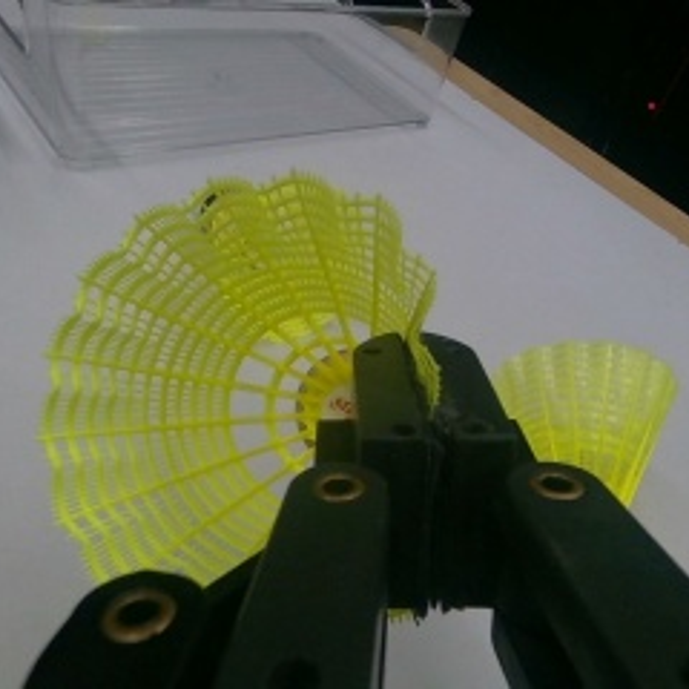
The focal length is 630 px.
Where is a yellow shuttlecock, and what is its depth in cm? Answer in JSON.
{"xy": [587, 391], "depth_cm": 20.2}
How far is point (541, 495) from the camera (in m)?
0.069
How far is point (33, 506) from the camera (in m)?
0.178
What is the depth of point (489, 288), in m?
0.316
